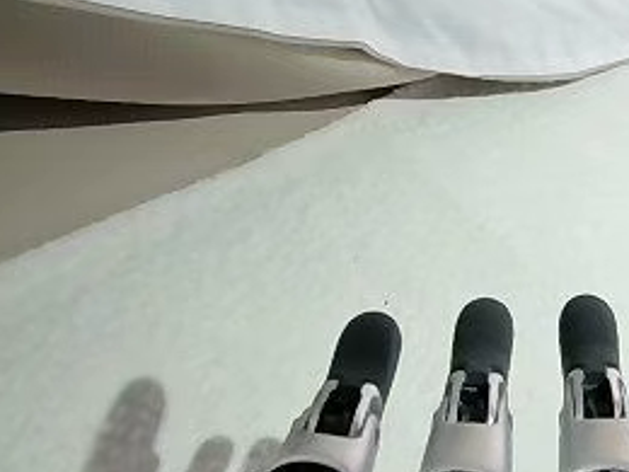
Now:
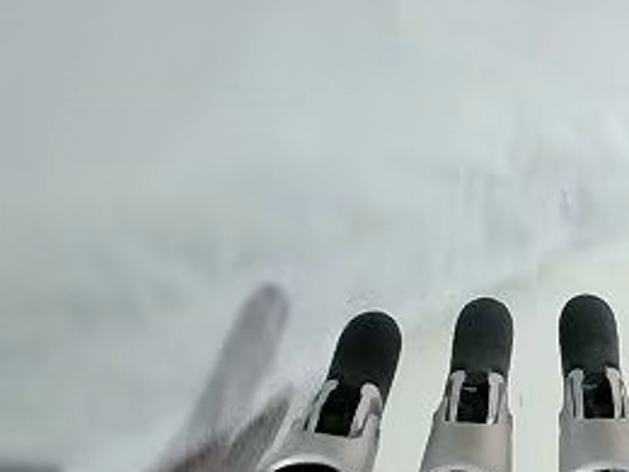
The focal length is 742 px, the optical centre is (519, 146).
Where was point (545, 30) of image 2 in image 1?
out of view
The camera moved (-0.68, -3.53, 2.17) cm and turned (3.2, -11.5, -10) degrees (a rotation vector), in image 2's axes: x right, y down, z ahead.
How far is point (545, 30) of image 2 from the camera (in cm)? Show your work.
Same point in image 1: out of view, so can't triangulate
Depth ~ 44.7 cm
